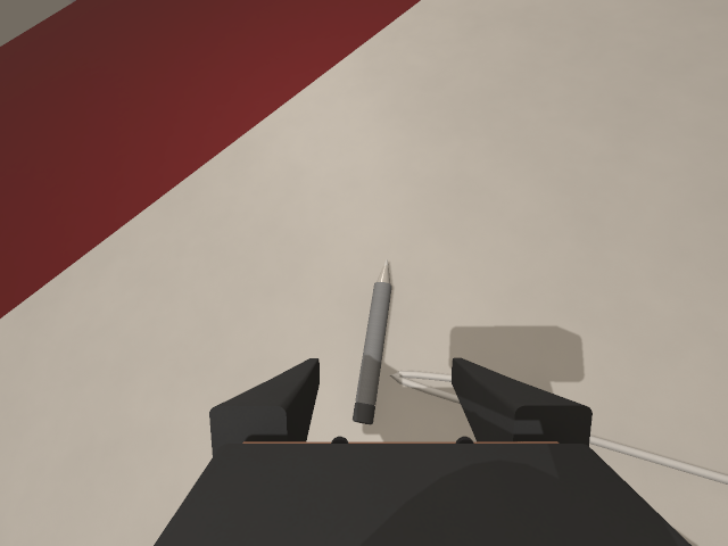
1. Given the spot at pixel (93, 234) and the marker at (373, 349), return the one farther from the camera.
The spot at pixel (93, 234)
2. i need the depth for the spot at pixel (704, 15)
Roughly is fine.
325mm
3. How far off is the spot at pixel (320, 274) from whoever took this picture? Roughly is fine.
282mm
4. From where this photo was taken, how far away is the spot at pixel (212, 140)? Roughly is fine.
1634mm
5. Is the spot at pixel (213, 302) out past 200mm from the camera? (yes/no)
Yes
6. In terms of distance from the camera, does the spot at pixel (127, 94) exceed the spot at pixel (440, 67)? (yes/no)
Yes
